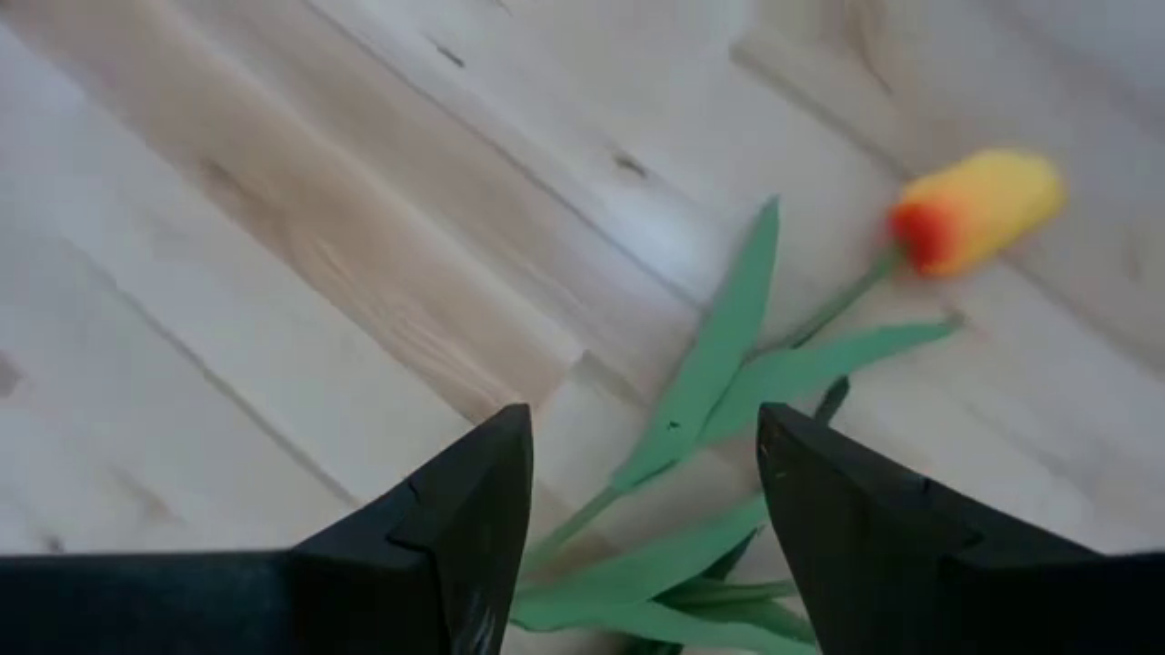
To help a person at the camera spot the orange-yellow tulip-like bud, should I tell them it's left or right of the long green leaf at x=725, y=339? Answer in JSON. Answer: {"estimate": "right"}
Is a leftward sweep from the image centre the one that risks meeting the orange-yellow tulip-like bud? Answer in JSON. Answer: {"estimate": "no"}
